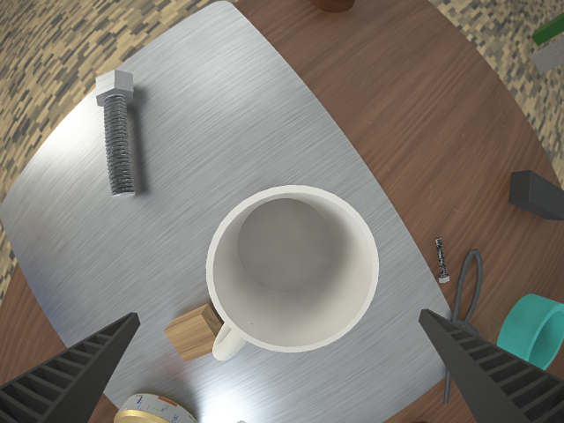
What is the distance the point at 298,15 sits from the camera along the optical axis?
0.194 m

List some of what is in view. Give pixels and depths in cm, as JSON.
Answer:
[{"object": "block", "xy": [194, 332], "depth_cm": 17.3}, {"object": "bolt", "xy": [441, 262], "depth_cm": 19.6}, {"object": "mug", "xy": [290, 270], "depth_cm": 19.3}]

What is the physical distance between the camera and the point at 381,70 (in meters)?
0.197

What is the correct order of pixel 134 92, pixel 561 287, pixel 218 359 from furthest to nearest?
pixel 561 287 → pixel 134 92 → pixel 218 359

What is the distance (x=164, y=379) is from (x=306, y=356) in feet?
0.433

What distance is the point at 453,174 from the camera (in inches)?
7.93

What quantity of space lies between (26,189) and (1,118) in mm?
1647

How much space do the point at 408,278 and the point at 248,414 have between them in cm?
19.0

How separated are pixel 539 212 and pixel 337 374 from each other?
0.268m

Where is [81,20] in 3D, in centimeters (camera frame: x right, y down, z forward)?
(-108.4, -103.1, 89.4)

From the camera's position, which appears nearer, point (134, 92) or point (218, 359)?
point (218, 359)

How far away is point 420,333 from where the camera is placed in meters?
0.203

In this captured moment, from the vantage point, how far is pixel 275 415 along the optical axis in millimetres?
200

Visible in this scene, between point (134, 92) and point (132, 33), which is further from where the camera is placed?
point (132, 33)

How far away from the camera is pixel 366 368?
0.201 m

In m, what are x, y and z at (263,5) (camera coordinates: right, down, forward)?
(-0.016, -0.186, 0.192)

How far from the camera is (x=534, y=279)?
20.9 cm

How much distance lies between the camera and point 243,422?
0.198 metres
